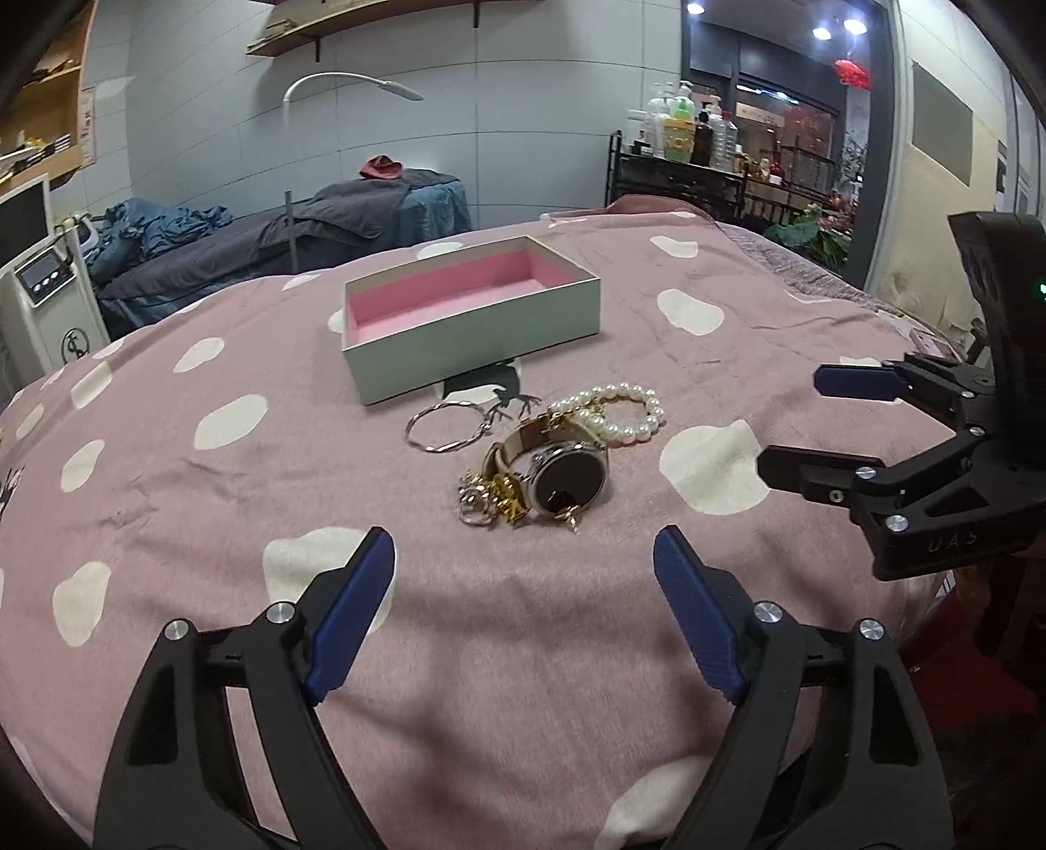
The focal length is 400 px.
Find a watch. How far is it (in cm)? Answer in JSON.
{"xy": [564, 479], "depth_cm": 18.5}
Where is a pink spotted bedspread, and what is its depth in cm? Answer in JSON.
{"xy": [524, 697], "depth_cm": 12.2}
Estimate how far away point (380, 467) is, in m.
0.224
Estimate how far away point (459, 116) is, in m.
1.165
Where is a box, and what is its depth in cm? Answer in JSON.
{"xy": [452, 323], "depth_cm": 26.9}
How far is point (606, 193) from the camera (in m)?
1.290
